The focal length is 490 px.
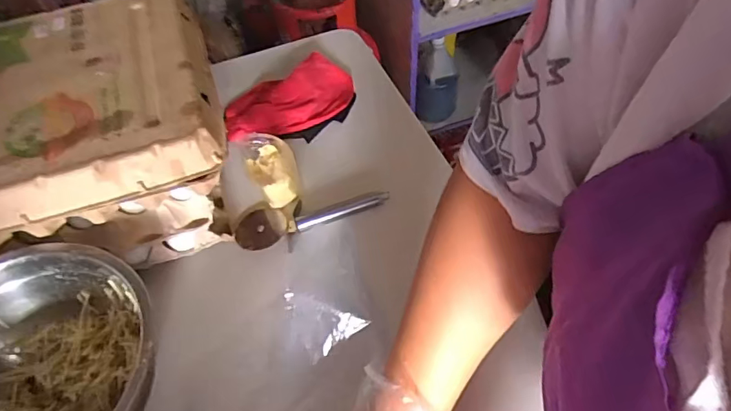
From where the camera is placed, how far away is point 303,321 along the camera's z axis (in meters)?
0.46

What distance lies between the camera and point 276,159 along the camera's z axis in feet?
1.83

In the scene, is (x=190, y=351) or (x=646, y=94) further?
(x=190, y=351)

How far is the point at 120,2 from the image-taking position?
557 mm

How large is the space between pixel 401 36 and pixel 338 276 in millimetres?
1097

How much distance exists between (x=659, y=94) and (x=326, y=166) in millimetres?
457

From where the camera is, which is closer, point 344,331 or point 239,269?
point 344,331

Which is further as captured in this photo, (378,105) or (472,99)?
(472,99)

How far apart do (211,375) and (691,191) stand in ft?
1.38

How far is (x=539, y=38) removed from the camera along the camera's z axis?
260 mm

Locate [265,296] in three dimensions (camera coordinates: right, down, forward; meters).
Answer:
(-0.105, 0.097, 0.516)

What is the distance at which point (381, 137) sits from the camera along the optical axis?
0.65 meters

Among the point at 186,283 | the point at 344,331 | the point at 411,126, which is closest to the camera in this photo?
the point at 344,331

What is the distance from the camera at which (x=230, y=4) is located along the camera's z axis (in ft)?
4.61

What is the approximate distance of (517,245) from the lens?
0.33 meters

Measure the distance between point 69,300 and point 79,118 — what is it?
0.18m

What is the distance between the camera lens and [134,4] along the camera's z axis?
0.56 metres

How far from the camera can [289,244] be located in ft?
1.79

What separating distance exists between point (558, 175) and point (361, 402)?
0.24m

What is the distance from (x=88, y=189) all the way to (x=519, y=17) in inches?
49.55

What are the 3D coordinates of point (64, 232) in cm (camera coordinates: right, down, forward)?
(-29.2, 2.6, 47.3)

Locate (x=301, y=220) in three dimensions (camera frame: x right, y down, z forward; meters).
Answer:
(-0.073, 0.017, 0.559)

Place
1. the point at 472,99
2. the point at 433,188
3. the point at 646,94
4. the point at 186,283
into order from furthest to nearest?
1. the point at 472,99
2. the point at 433,188
3. the point at 186,283
4. the point at 646,94
